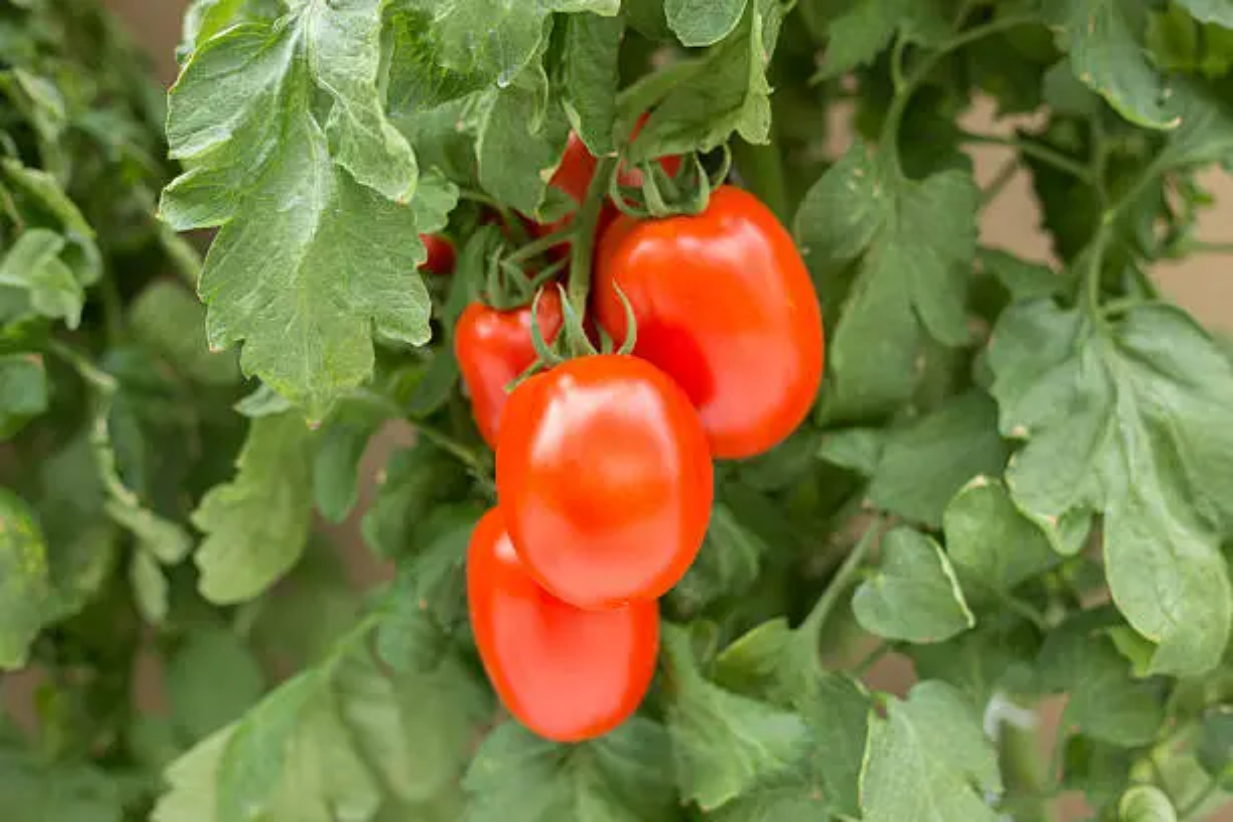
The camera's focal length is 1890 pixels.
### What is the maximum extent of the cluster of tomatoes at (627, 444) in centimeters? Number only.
14.2

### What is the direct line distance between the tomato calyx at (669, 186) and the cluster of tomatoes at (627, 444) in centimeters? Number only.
7.7

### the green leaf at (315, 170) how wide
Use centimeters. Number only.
5.6

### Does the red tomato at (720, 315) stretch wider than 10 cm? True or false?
False

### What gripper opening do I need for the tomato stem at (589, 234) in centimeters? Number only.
0.5

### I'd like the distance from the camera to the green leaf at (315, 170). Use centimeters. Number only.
42.8

